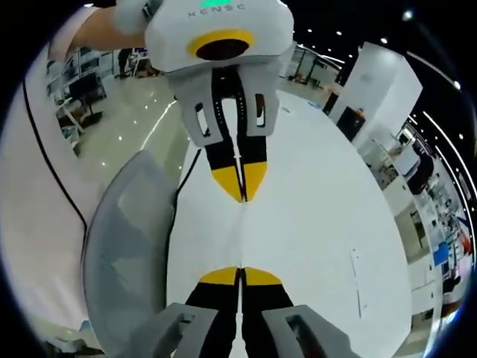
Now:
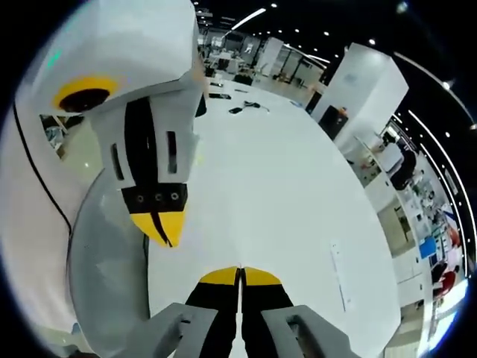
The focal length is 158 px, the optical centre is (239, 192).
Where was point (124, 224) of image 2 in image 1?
[143, 224]
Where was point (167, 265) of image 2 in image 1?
[186, 267]
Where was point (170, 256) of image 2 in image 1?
[190, 257]
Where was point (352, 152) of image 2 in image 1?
[370, 155]
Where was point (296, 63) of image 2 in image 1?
[311, 64]
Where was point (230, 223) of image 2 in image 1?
[252, 225]
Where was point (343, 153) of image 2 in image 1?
[361, 155]
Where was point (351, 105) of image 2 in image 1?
[368, 106]
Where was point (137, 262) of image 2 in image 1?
[155, 263]
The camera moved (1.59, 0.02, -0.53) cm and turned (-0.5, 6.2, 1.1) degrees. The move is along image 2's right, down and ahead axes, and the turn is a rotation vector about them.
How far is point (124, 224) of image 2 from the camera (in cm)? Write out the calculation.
Match in image 1: (143, 224)
Lens distortion: too large to triangulate
Depth: about 29.4 cm
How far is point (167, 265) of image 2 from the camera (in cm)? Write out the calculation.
Match in image 1: (186, 267)
Lens distortion: too large to triangulate
Depth: about 31.2 cm
